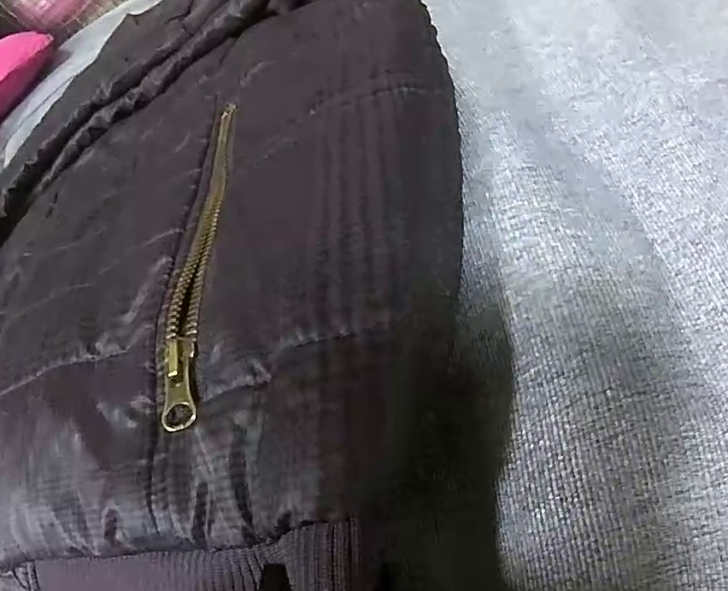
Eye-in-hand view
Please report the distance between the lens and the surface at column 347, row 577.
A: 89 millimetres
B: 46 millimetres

A: 89 millimetres

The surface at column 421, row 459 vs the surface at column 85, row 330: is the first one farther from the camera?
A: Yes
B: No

B: No

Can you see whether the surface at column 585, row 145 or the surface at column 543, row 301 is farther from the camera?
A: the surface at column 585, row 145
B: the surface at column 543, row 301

A: the surface at column 585, row 145

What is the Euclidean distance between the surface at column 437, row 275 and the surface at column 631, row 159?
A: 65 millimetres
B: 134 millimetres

A: 65 millimetres

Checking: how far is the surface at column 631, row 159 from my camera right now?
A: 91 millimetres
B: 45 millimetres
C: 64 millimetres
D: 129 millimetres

D: 129 millimetres

